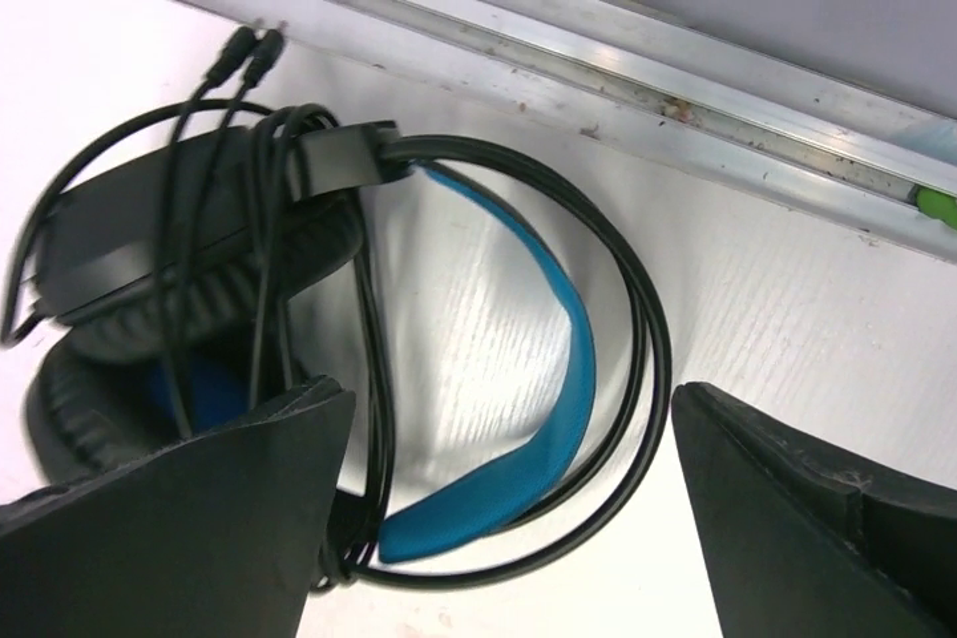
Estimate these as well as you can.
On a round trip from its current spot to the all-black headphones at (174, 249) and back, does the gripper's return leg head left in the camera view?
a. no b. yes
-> a
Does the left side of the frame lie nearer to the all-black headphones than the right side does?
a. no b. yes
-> b
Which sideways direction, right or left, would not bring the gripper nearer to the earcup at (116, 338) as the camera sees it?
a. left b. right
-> b
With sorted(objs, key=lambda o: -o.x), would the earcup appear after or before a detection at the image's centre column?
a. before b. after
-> b
